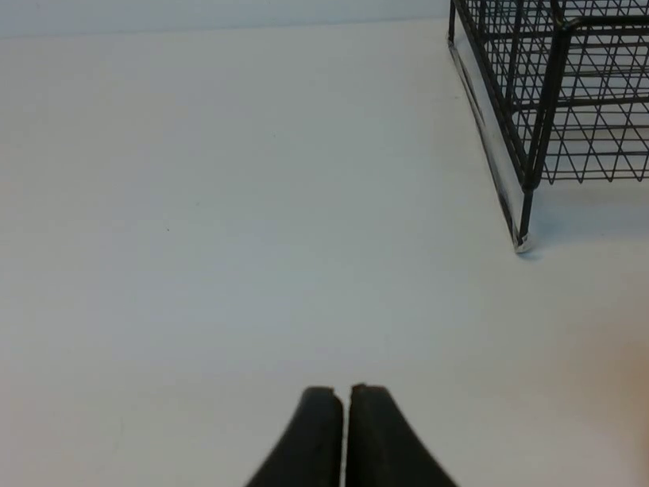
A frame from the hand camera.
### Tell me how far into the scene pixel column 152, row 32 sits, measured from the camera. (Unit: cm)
56.3cm.

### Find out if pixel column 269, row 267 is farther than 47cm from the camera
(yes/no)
No.

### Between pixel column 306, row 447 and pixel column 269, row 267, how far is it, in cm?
26.5cm.

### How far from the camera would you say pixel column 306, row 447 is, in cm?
9.2cm.

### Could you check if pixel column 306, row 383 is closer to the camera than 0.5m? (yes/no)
Yes.

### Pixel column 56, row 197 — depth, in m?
0.403m.

